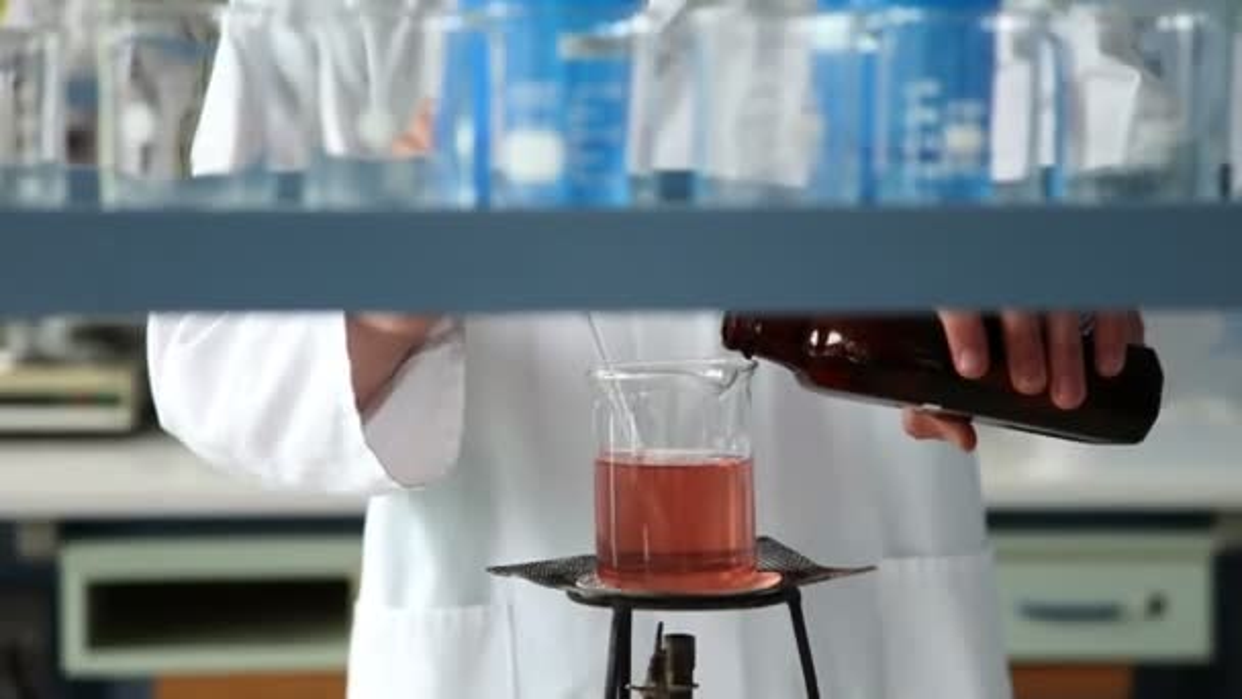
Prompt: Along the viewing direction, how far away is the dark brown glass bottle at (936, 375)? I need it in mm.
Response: 1828mm

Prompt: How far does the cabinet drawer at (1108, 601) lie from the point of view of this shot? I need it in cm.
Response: 344.8cm

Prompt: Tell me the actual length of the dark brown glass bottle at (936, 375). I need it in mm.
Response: 234mm

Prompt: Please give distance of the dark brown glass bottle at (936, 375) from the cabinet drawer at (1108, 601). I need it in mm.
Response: 1667mm

